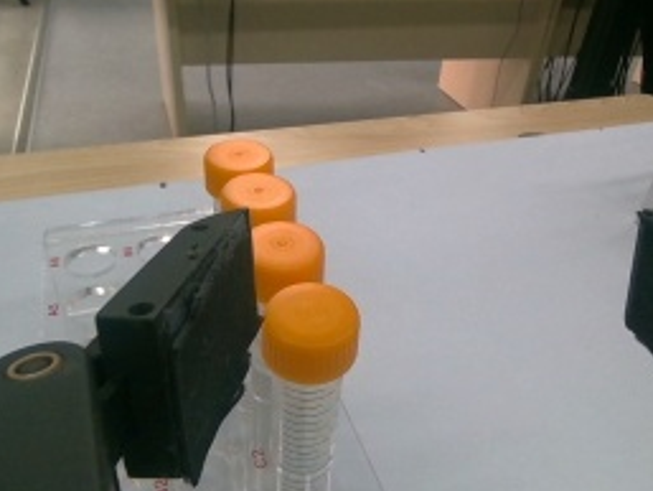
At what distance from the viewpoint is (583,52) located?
4.736 feet

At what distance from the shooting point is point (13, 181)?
0.410 m

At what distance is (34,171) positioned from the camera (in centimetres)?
42.1

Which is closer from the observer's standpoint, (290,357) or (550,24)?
(290,357)

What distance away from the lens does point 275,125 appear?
6.544 ft

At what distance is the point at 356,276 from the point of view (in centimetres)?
31.7

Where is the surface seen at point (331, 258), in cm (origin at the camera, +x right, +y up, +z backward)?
(0.4, -0.7, -32.8)

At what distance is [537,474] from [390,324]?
10.1 centimetres

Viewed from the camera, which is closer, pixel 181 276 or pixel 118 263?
pixel 181 276

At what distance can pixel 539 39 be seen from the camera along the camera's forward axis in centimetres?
168.9

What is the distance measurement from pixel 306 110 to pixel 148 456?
210.2 cm

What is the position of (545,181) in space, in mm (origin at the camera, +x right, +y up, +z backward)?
(172, 50, -418)

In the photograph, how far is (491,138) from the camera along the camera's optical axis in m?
0.515

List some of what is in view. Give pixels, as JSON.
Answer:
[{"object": "clear plastic rack", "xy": [87, 265]}]

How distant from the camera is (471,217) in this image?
0.371m

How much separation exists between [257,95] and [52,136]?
733mm

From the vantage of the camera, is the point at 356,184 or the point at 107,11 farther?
the point at 107,11

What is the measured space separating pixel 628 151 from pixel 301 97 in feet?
6.036
